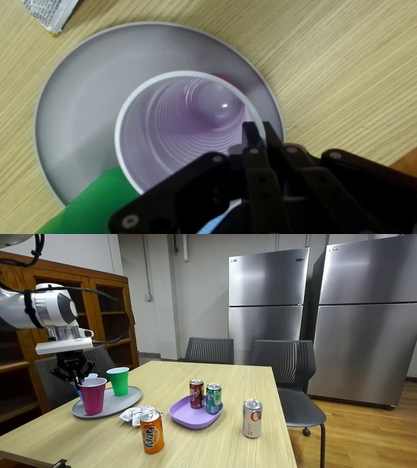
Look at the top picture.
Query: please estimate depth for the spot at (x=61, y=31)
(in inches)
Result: about 10.2in
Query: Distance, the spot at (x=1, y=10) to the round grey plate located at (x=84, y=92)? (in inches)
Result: about 4.3in
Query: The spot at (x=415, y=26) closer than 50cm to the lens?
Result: yes
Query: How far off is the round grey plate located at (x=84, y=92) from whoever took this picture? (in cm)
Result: about 27.2cm
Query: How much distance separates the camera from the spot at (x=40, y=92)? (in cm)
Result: about 26.7cm
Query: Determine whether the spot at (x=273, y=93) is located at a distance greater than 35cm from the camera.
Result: no
